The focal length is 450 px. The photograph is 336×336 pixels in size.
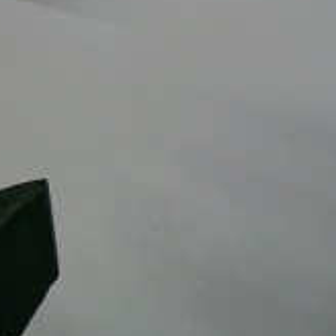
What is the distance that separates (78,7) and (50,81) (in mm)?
55

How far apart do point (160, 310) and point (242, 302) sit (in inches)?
0.94

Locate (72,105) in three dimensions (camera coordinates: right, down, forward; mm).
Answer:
(-38, -26, 189)

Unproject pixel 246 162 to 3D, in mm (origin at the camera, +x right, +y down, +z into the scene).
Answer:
(28, -2, 157)

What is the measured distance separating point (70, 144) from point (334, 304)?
0.363 ft

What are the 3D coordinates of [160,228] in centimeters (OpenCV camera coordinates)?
(-0.2, 2.0, 14.7)

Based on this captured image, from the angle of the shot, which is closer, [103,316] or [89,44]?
[103,316]

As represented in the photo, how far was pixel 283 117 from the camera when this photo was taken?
0.546ft

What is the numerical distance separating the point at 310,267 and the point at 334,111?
6.6cm

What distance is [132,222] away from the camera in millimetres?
150

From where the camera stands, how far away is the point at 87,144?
17.4 centimetres

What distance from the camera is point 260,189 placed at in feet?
0.488

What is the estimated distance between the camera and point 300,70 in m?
0.180

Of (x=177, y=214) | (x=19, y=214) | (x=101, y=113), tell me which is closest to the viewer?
(x=19, y=214)

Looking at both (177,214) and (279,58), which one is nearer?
(177,214)

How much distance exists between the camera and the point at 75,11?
0.232 meters

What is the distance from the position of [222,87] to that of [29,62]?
0.091 meters

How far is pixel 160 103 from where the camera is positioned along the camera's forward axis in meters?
0.182

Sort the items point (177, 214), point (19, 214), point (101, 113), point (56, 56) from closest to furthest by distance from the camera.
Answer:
1. point (19, 214)
2. point (177, 214)
3. point (101, 113)
4. point (56, 56)

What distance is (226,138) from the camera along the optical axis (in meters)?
0.165

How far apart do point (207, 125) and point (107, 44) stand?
72mm

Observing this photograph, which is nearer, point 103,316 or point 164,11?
point 103,316

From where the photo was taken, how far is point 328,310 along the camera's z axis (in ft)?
0.396
